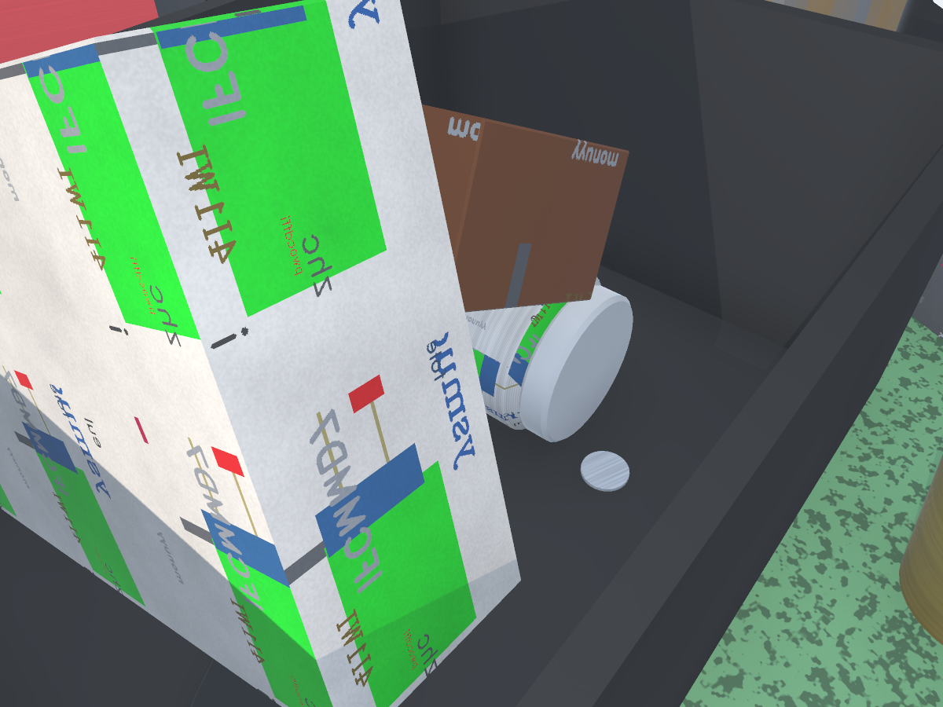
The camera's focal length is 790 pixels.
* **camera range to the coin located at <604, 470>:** 36.8 cm
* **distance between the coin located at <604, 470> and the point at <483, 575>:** 17.5 cm
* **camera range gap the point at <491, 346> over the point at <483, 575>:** 13.8 cm
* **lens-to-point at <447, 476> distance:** 18.7 cm
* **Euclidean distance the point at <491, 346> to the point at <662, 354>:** 12.8 cm
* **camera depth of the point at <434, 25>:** 46.0 cm
